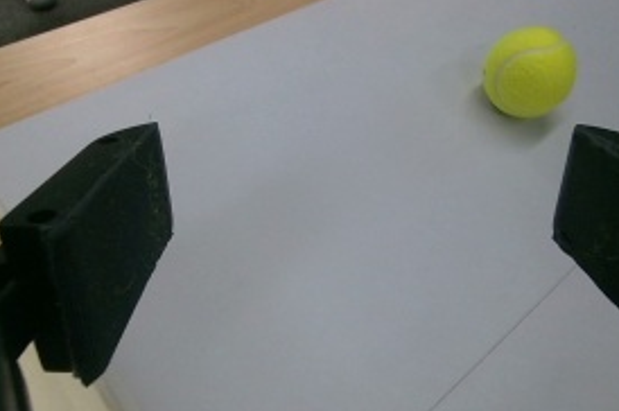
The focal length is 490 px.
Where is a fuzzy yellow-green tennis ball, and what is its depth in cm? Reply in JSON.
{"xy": [529, 62], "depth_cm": 34.4}
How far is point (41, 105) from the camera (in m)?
0.36
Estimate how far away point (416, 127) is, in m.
0.37
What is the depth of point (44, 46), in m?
0.39
